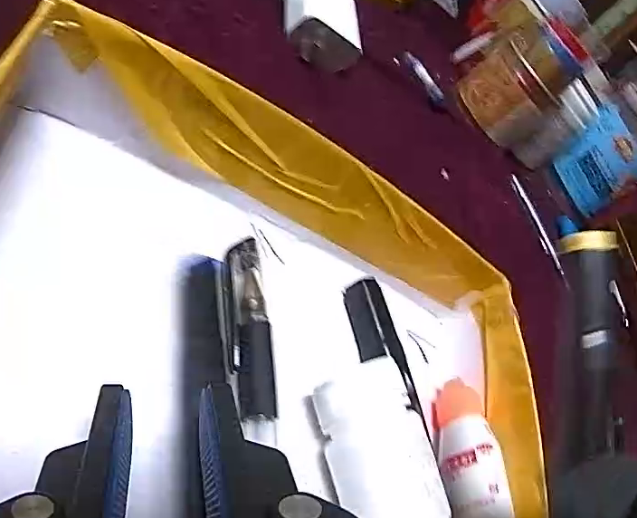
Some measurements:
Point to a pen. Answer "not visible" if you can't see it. (255, 359)
